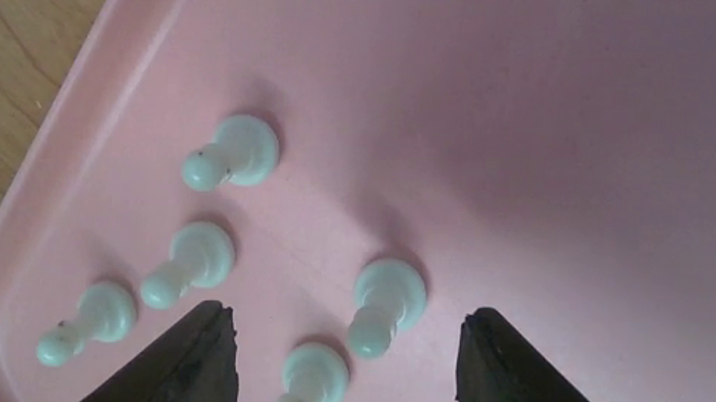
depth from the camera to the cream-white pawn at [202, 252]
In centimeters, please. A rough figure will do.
It's 13 cm away.
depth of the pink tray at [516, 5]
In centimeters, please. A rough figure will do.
It's 11 cm away.
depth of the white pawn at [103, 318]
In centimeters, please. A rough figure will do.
It's 14 cm away.
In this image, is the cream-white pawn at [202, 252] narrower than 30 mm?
yes
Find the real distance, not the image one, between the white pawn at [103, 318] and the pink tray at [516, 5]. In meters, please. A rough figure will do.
Looks like 0.12 m.
